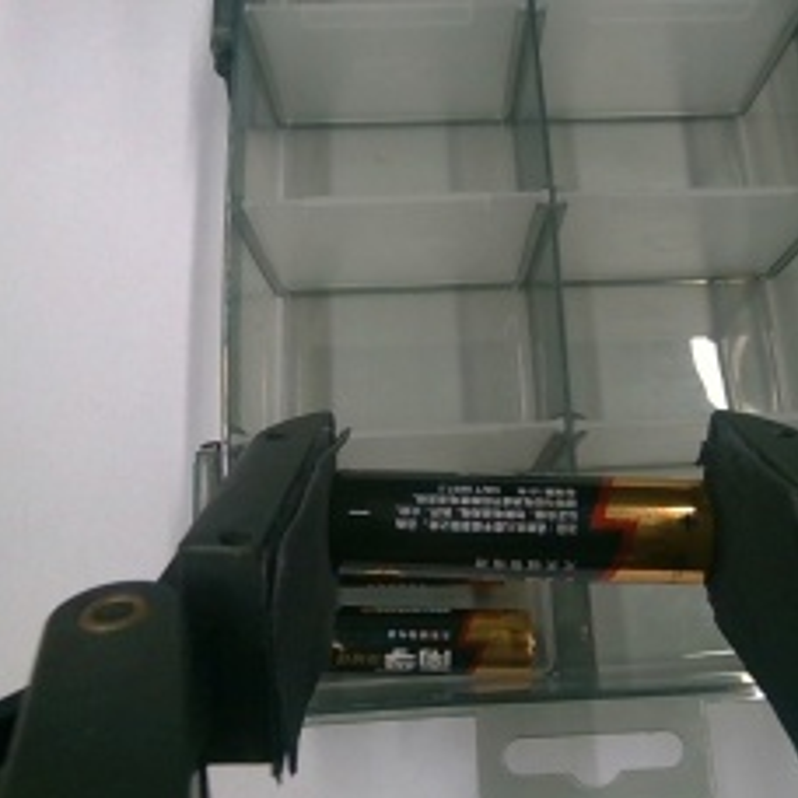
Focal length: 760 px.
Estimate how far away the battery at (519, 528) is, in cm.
8.0
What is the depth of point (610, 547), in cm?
8.4
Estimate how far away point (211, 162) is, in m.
0.20
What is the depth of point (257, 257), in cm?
16.8
